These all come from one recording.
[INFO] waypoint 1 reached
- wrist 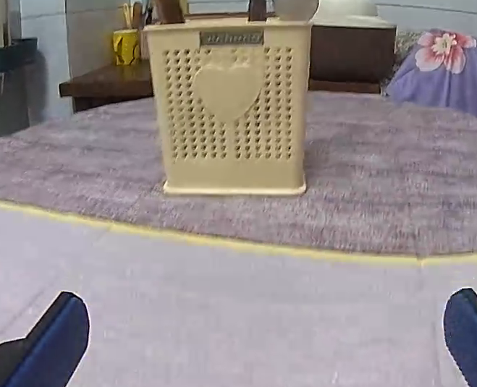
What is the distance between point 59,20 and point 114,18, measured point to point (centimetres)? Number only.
27.1
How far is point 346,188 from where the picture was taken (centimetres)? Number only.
41.4
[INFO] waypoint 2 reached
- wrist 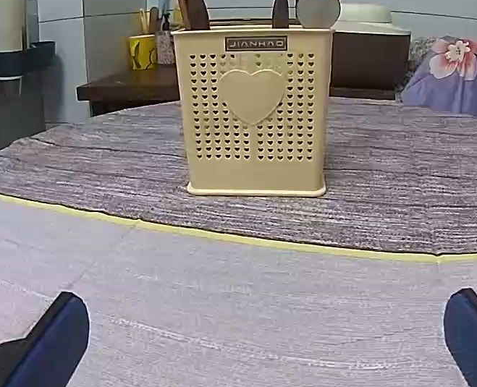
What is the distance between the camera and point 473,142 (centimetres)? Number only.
53.5
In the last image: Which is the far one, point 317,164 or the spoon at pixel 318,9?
point 317,164
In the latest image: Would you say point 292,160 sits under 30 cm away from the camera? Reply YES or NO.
NO
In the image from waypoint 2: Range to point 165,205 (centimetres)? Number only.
41.1
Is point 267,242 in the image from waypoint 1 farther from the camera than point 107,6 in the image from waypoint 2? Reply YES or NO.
NO
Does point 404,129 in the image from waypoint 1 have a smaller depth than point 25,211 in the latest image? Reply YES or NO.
NO
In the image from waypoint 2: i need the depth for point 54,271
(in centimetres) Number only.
30.7
